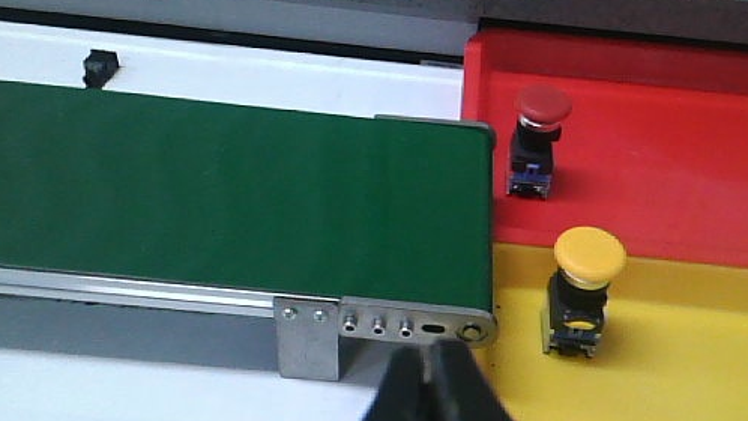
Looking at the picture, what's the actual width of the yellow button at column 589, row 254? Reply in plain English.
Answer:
Maybe 3.5 cm.
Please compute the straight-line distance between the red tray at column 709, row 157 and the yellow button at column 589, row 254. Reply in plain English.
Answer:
That's roughly 23.8 cm.
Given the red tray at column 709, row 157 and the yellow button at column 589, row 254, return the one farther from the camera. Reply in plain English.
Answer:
The red tray.
